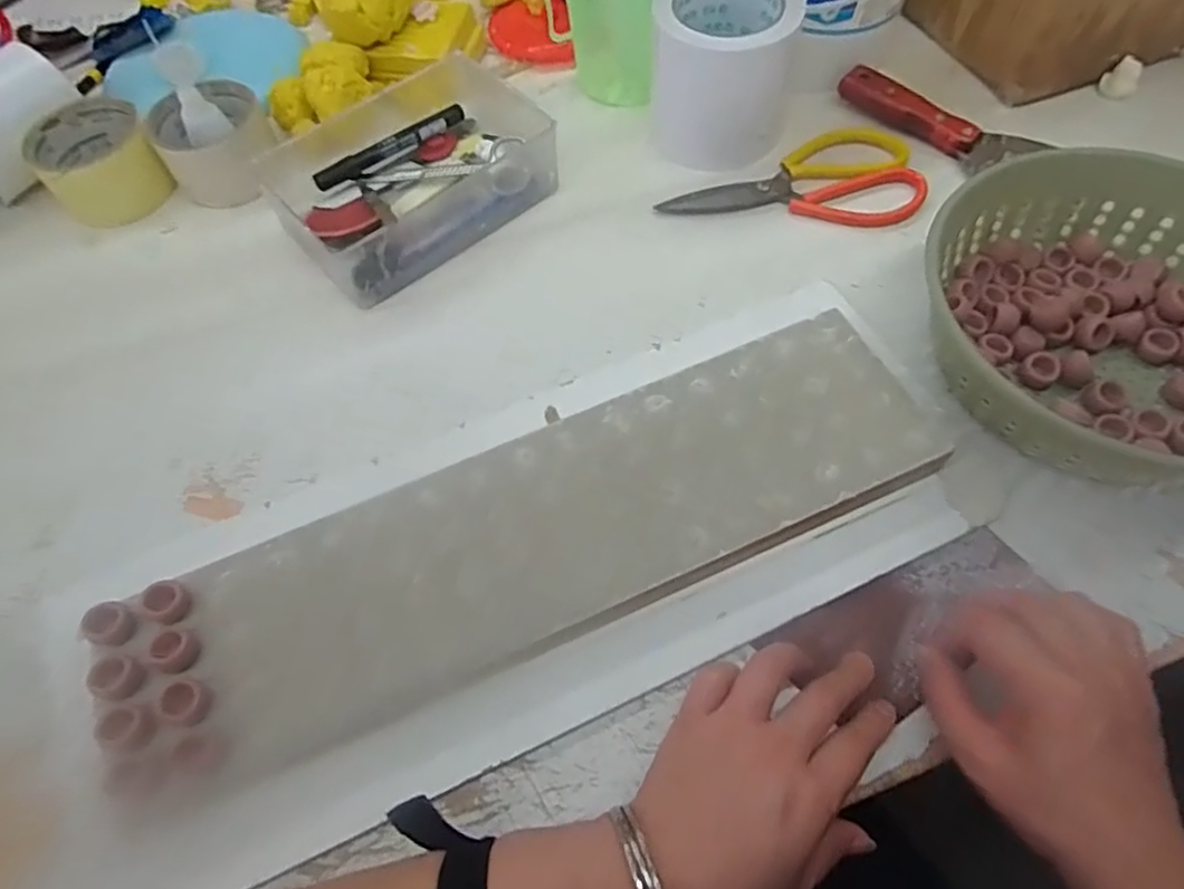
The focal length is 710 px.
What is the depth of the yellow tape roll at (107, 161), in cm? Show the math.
Endpoints: (64, 105), (132, 223)
Real size ≈ 11.0 cm
Size in the image = √((132 − 64)² + (223 − 105)²) = 136 px
Depth = focal length × real size / size in the image = 710 × 11.0 / 136 = 57.4 cm
